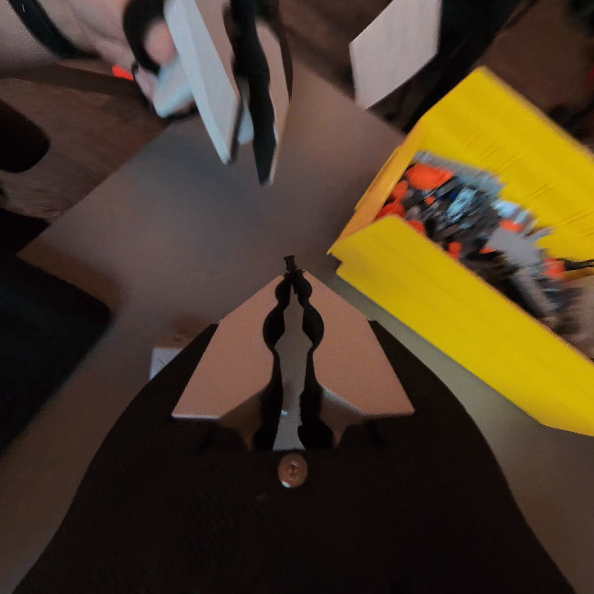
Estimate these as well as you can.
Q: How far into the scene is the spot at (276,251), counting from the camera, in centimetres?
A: 23.2
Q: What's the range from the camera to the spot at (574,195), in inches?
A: 9.9
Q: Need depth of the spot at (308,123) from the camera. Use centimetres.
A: 29.4
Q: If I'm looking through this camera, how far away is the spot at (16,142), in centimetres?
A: 28.6
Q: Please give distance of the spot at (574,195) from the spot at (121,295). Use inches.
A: 16.9
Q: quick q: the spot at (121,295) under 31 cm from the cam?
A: Yes.
